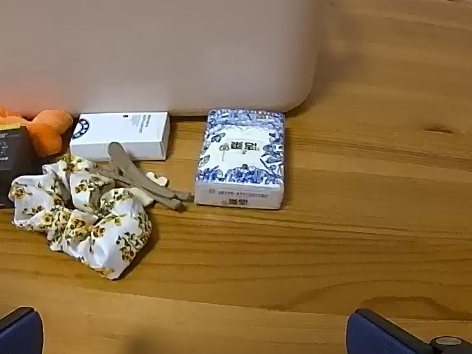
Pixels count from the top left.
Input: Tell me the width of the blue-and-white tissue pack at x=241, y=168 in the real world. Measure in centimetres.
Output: 4.5 centimetres
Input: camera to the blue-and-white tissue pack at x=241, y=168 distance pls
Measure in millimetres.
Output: 246 millimetres
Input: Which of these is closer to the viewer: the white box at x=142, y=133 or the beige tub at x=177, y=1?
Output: The beige tub
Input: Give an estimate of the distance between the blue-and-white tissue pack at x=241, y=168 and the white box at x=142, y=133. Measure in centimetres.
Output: 7.0 centimetres
